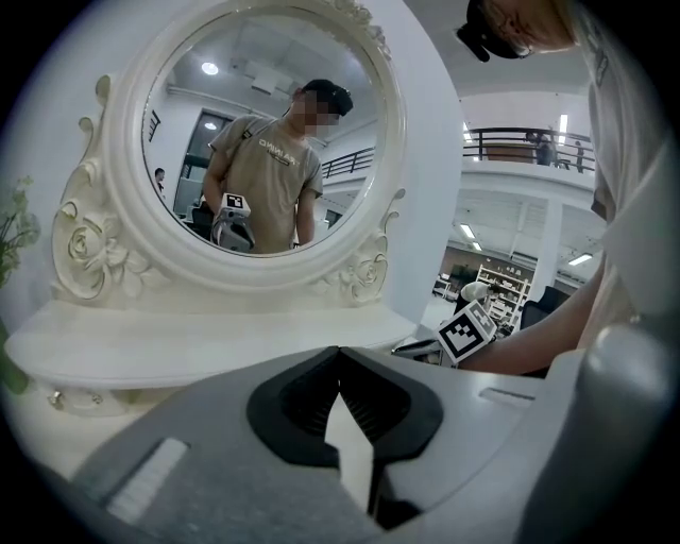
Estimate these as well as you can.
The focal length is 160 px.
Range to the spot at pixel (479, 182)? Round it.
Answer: 78 in.
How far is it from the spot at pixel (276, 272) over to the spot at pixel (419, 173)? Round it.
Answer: 20 in.
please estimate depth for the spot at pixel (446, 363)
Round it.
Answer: 8 in.
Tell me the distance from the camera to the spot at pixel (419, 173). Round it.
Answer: 17 in.
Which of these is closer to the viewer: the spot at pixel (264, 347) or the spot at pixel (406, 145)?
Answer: The spot at pixel (264, 347).
